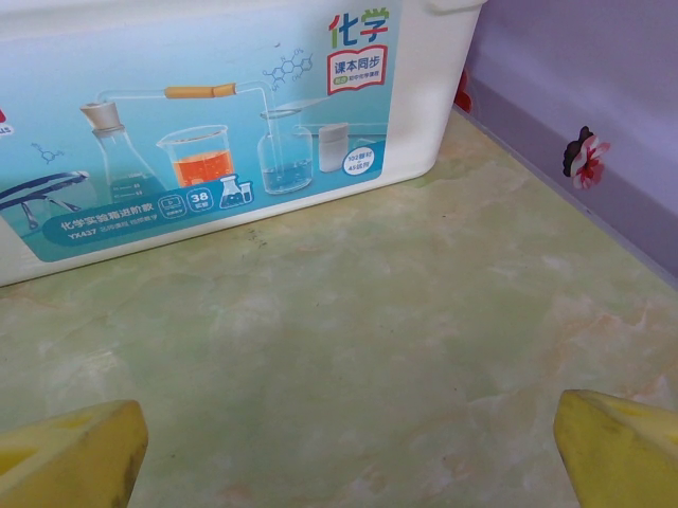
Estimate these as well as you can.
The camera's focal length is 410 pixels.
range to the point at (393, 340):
188mm.
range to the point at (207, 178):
198mm.
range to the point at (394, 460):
152mm.
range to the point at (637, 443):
68mm.
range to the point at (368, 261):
220mm.
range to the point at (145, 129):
170mm.
